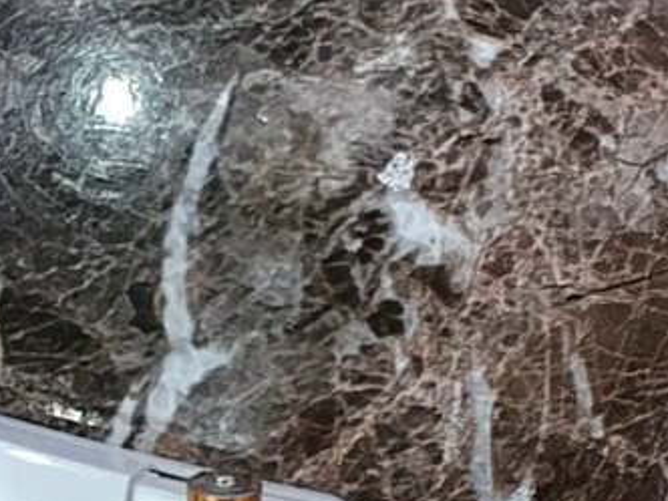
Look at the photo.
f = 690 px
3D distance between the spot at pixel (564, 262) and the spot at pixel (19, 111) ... 3.8 inches.
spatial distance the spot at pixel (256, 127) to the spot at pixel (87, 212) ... 1.3 inches.
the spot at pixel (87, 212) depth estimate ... 4.4 inches.
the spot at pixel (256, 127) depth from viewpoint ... 4.3 inches.
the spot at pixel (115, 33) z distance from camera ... 4.5 inches.
